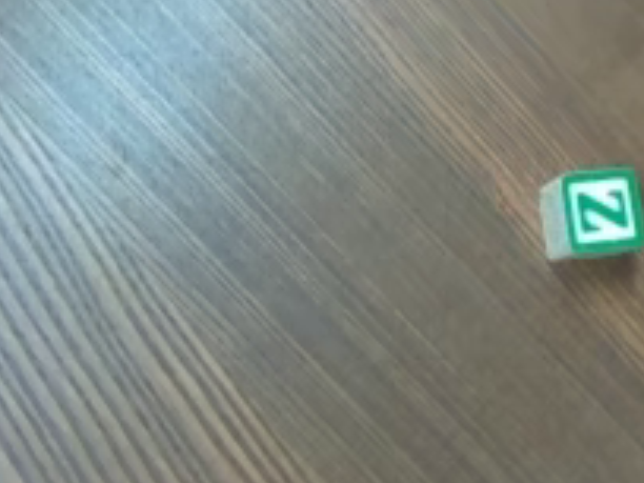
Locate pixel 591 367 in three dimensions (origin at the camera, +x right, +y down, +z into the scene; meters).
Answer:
(0.105, 0.049, 0.400)

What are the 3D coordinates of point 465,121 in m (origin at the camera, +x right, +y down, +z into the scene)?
(0.059, -0.049, 0.411)

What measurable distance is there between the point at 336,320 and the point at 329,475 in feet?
0.18

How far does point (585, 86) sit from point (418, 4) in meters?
0.08

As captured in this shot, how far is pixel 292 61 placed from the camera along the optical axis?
1.347 feet

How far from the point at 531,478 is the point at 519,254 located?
0.08m

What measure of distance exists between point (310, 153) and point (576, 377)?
0.14 metres

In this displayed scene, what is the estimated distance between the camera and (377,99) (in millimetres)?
410

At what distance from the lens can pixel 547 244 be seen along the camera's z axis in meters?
0.40

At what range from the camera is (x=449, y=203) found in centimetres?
40.6

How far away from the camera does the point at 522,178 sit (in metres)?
0.41

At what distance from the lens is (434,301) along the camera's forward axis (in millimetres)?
400

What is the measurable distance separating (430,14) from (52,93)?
0.15 meters

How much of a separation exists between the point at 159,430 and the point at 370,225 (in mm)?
109

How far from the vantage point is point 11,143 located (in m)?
0.40

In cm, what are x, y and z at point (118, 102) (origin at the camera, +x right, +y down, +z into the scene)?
(-7.9, -5.5, 40.5)

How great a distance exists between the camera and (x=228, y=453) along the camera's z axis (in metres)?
0.39

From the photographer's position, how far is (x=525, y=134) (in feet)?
1.35
